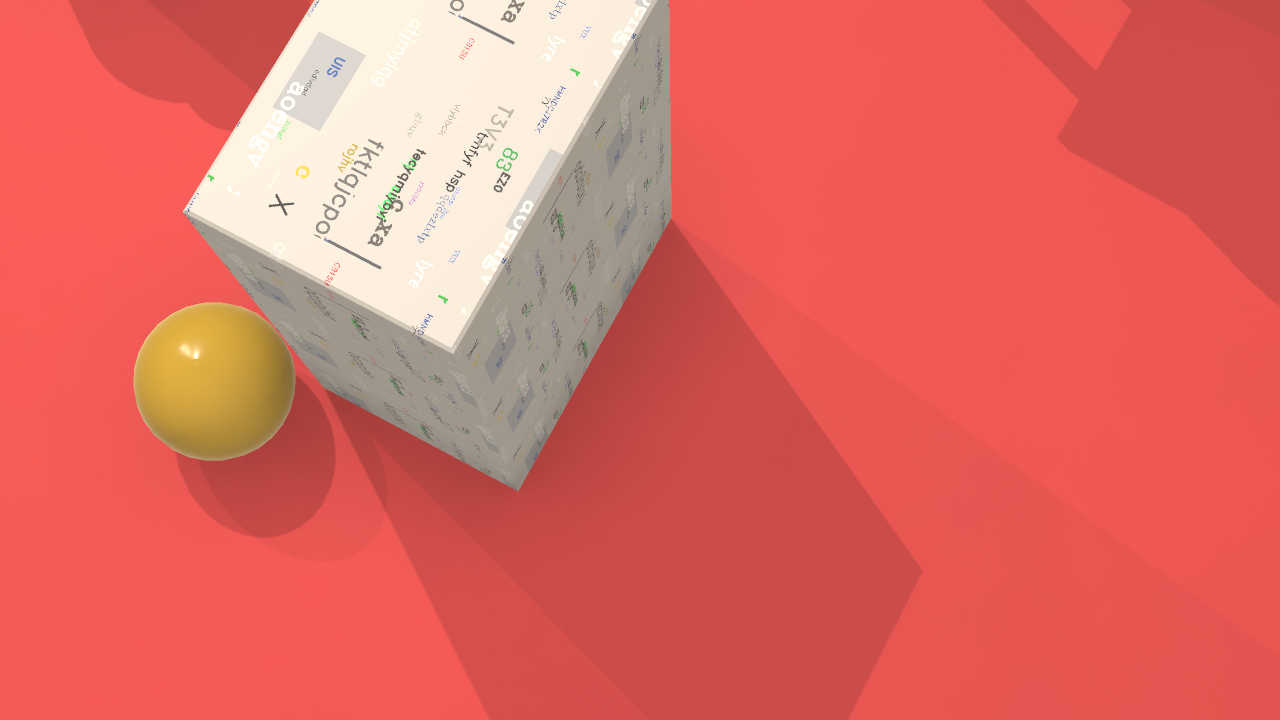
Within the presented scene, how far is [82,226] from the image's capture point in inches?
21.52

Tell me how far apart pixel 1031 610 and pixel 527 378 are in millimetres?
159

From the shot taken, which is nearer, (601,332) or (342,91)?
(342,91)

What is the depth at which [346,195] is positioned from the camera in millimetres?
381

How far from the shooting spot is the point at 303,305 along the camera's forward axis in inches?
16.28

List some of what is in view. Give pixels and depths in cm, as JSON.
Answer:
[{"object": "box", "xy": [451, 205], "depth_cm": 38.0}]

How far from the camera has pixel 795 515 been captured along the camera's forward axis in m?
0.522

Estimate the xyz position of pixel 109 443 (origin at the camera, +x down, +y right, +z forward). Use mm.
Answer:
(23, -149, 531)

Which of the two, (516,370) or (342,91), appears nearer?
(342,91)

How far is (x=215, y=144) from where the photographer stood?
552 mm

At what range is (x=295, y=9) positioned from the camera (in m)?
0.561

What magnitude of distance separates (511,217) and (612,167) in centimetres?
5.7

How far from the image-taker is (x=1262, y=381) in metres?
0.529

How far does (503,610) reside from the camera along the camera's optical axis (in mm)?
518

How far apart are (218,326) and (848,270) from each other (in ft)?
0.576

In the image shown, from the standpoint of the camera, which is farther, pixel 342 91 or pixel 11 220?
pixel 11 220

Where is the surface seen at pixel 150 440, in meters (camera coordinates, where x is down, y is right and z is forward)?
(0.023, -0.137, 0.531)

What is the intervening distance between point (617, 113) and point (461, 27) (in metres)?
0.040
